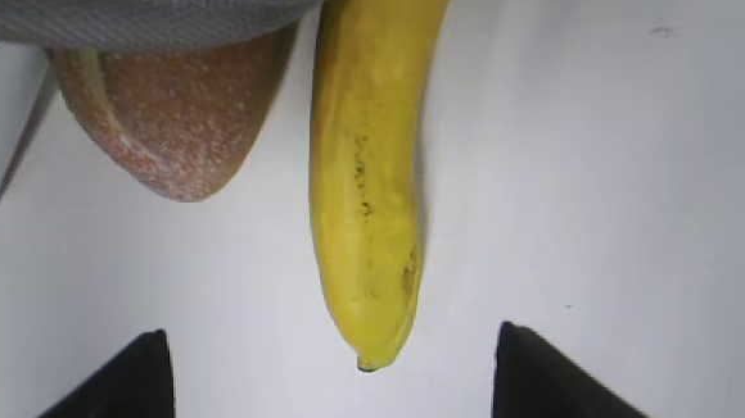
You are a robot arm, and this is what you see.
The gap from the gripper tips to the banana seen at 366,175 is around 9 cm.
